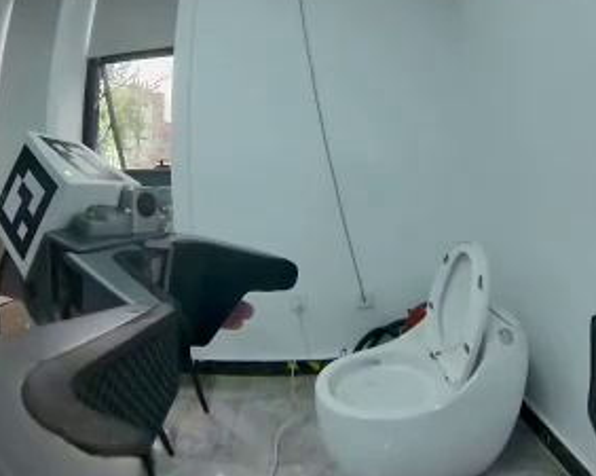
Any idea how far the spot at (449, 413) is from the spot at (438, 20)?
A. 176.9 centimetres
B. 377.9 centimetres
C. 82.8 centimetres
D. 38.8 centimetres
A
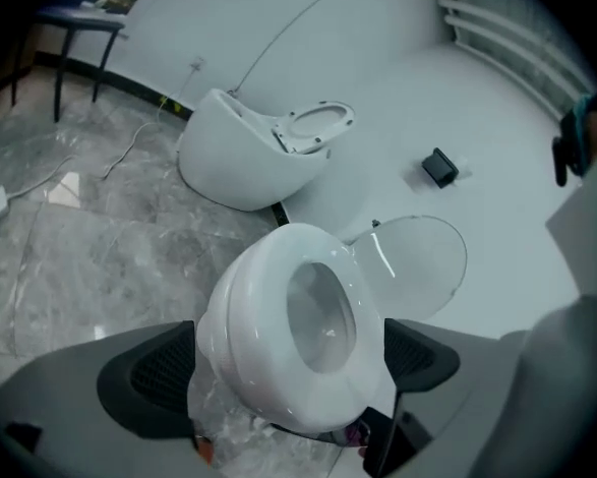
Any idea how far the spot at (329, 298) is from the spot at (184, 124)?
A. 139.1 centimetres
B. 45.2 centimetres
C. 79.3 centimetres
A
